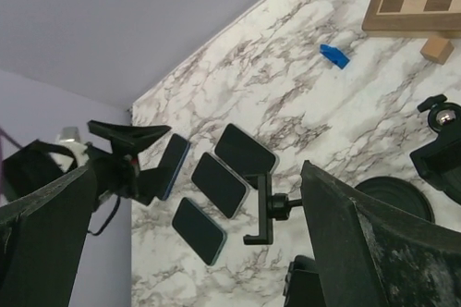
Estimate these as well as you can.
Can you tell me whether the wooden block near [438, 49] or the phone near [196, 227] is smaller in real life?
wooden block
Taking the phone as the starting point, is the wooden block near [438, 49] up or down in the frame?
up
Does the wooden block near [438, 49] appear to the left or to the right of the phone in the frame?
right
